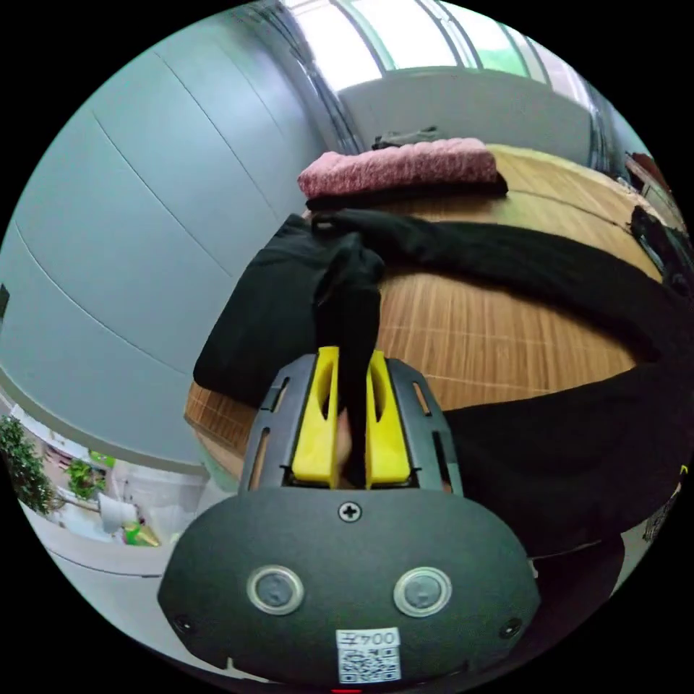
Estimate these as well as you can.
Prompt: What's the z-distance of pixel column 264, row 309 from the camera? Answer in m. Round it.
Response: 0.28 m

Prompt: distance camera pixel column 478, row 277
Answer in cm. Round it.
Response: 28 cm

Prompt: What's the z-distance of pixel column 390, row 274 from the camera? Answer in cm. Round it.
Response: 35 cm

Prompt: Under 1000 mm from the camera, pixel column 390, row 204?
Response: yes

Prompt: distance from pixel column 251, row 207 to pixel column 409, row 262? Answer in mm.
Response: 1204 mm

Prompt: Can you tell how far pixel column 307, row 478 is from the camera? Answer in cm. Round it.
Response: 6 cm

